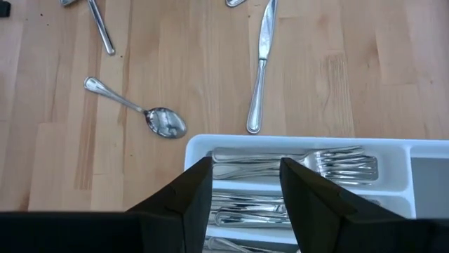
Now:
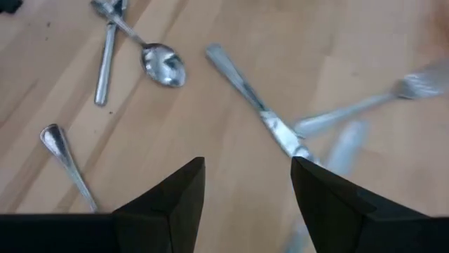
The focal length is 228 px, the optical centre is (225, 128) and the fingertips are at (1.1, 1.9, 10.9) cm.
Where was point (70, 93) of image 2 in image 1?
[88, 53]
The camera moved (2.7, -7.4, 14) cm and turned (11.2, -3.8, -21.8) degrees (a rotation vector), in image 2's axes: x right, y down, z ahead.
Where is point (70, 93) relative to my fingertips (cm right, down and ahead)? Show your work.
Match in image 1: (88, 53)
Lens distortion: small
Without the rotation = (88, 53) rotated by (-11.2, 3.8, 21.8) degrees = (141, 63)
Parallax in x = 141 - 70 = 71 px
Pixels from centre = 141 - 225 = -84 px
Depth = (focal length * move right - pixels from centre * move ahead) / parallax = (228 * 2.7 - (-84) * 14) / 71 = (615.6 - (-1176)) / 71 = 1791.6 / 71 = 25.2 cm
Right of the camera ~ -17.4 cm
Down from the camera ~ -4.0 cm
Offset = (right, down, depth) - fingertips = (-17.4, -4.0, 25.2) - (1.1, 1.9, 10.9) = (-18.5, -5.9, 14.3) cm
If I closed now, would that point be between the fingertips? no
